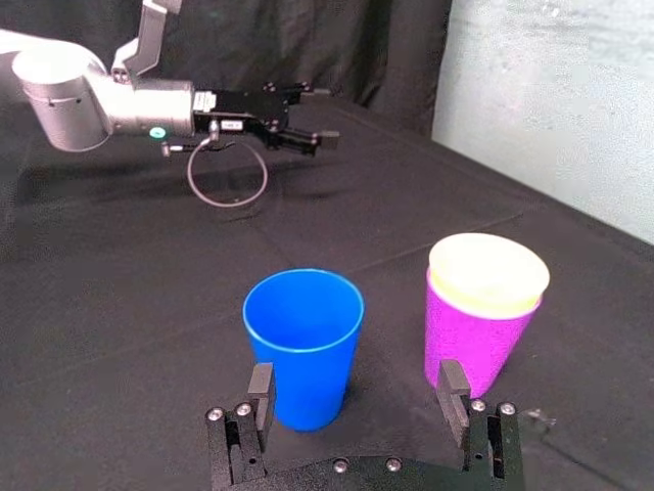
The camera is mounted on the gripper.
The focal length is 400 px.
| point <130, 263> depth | 37.9 centimeters. |
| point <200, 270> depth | 37.2 centimeters. |
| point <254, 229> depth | 43.1 centimeters. |
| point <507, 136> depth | 86.0 centimeters. |
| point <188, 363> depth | 28.2 centimeters. |
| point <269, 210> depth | 46.8 centimeters. |
